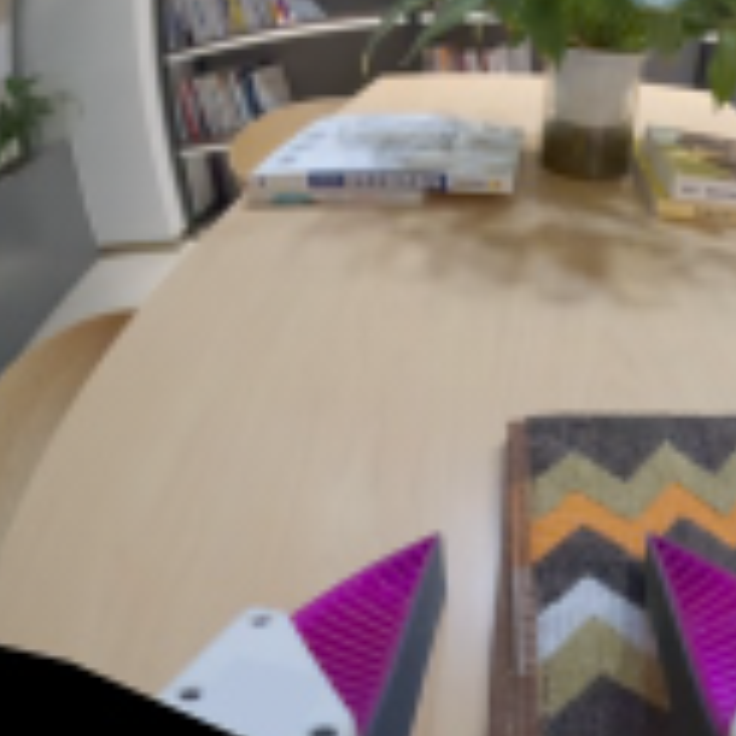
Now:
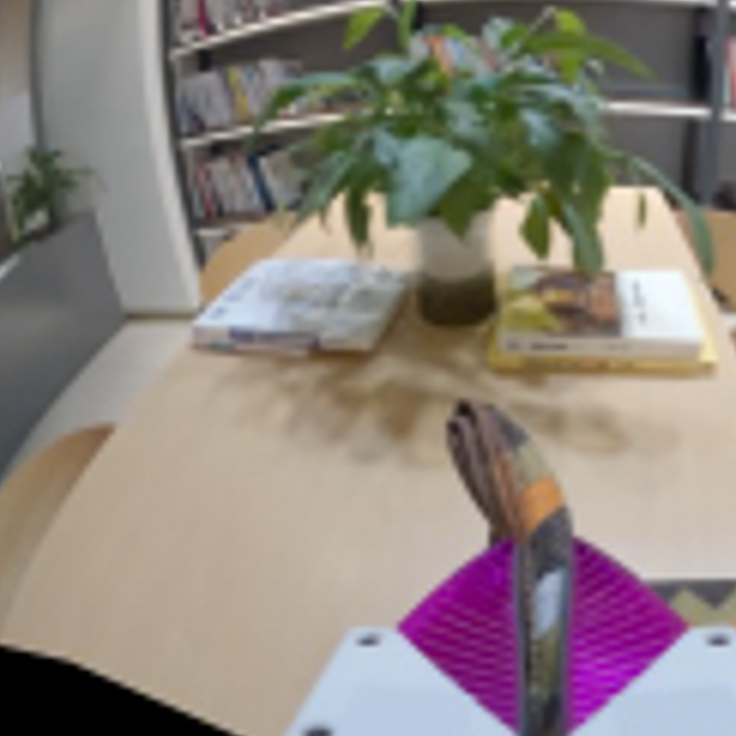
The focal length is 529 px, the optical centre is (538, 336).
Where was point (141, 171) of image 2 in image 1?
[124, 91]
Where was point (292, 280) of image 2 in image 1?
[377, 129]
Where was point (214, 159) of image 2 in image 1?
[201, 76]
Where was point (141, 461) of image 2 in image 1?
[199, 333]
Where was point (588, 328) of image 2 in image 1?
out of view
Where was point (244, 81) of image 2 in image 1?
out of view
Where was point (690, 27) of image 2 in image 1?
out of view
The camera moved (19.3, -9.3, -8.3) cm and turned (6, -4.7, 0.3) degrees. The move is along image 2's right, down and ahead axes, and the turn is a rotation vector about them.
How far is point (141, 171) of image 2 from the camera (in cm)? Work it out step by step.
Same point in image 1: (124, 91)
Lens distortion: too large to triangulate
Depth ≈ 170.2 cm
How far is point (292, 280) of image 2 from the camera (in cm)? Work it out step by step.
Same point in image 1: (377, 129)
Lens distortion: too large to triangulate
Depth ≈ 64.0 cm
